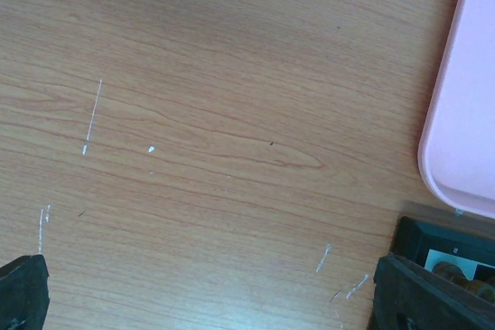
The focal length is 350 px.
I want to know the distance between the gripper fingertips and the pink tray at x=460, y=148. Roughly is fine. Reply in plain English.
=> The straight-line distance between the gripper tips and the pink tray is 212 millimeters.
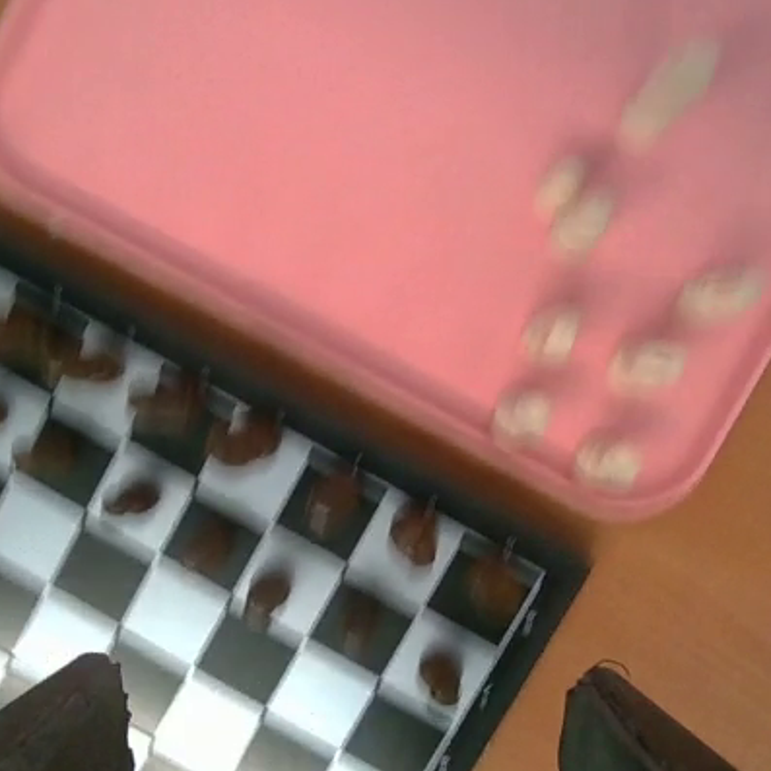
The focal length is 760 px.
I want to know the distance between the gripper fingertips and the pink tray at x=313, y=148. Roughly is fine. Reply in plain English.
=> The straight-line distance between the gripper tips and the pink tray is 239 millimeters.
